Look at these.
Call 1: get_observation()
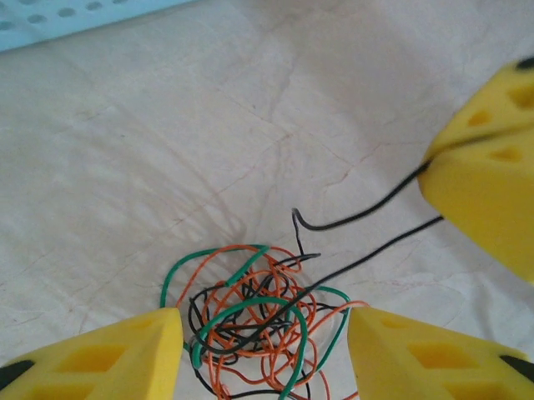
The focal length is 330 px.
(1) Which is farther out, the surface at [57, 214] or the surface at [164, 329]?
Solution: The more distant is the surface at [57, 214].
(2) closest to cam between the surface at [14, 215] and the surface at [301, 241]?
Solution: The nearer one is the surface at [14, 215].
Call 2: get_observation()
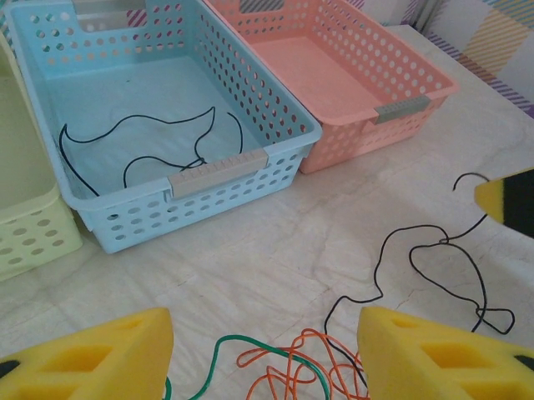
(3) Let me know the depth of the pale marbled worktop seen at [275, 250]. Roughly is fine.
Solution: Close to 12 inches.
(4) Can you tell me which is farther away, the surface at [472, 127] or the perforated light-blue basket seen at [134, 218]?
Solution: I think the surface at [472, 127].
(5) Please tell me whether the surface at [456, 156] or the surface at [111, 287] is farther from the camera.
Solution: The surface at [456, 156] is further away.
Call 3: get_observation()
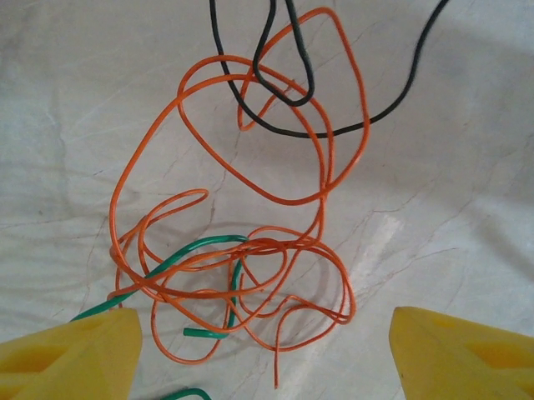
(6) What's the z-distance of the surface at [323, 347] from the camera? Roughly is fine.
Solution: Somewhere near 7 inches.
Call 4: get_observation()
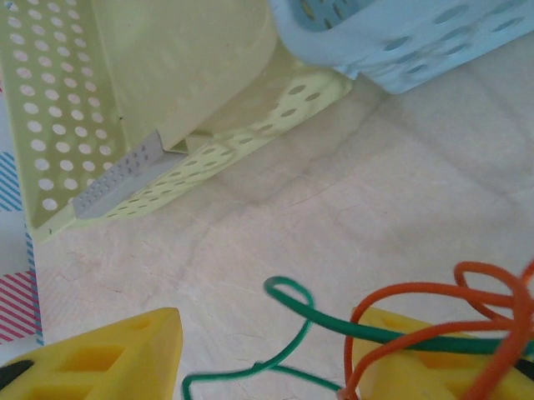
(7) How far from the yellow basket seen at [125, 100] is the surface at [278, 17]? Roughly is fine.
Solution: Looks like 9 inches.
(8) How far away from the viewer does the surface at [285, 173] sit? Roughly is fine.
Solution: 7 inches or so.
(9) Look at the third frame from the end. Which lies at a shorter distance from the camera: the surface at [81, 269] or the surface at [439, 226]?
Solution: The surface at [81, 269] is in front.
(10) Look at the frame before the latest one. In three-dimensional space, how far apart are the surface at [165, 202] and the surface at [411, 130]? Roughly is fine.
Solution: I'd say 6 inches.
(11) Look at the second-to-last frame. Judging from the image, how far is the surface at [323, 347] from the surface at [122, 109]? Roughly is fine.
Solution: They're about 7 inches apart.
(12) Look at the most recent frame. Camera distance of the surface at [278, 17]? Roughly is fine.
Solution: 3 inches, roughly.
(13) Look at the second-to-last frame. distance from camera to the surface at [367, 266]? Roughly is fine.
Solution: I'd estimate 7 inches.
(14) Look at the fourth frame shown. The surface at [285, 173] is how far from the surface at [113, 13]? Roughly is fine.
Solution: My estimate is 9 inches.
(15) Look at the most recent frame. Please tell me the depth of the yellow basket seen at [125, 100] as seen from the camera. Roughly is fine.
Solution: Roughly 11 inches from the viewpoint.
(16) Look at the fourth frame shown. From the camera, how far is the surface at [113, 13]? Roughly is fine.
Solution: Roughly 11 inches.
